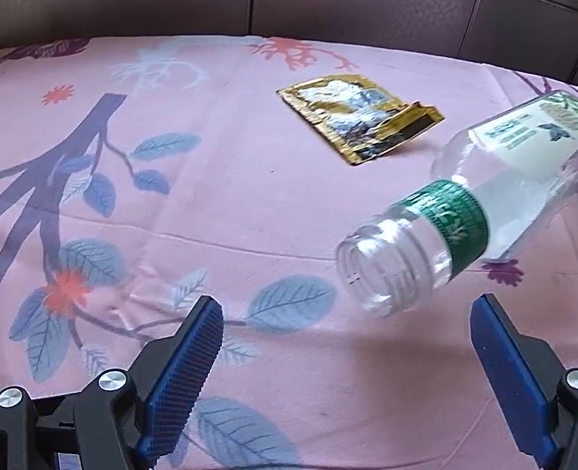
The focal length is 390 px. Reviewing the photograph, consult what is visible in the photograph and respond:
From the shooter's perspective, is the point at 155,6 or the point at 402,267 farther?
the point at 155,6

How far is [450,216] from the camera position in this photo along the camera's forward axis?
0.145m

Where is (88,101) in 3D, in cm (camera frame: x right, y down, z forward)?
(-16.5, -10.1, 27.3)

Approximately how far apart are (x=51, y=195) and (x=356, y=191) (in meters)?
0.186

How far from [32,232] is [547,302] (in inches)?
11.28

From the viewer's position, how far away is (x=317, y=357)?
0.160 metres

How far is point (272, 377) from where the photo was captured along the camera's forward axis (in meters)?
0.154

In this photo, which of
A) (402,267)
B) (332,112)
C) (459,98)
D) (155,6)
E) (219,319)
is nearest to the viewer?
(219,319)

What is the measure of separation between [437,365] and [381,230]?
0.068m

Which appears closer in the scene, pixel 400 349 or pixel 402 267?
pixel 402 267

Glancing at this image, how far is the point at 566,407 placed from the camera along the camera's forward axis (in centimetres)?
6.3

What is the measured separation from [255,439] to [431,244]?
0.102 meters

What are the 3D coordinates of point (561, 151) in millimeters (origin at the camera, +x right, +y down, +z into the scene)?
(137, -40, 160)

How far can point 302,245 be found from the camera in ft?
0.643

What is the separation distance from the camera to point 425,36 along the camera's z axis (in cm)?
56.3

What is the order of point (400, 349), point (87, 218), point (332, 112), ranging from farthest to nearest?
point (332, 112)
point (87, 218)
point (400, 349)

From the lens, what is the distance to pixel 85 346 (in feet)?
0.508

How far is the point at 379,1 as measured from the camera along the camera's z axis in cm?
50.0

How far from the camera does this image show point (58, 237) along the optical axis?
19.0cm

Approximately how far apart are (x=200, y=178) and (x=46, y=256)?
100 mm

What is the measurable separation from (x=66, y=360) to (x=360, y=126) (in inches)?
8.93

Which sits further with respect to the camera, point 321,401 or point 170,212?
point 170,212

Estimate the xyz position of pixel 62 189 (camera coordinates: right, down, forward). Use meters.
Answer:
(-0.141, -0.024, 0.212)
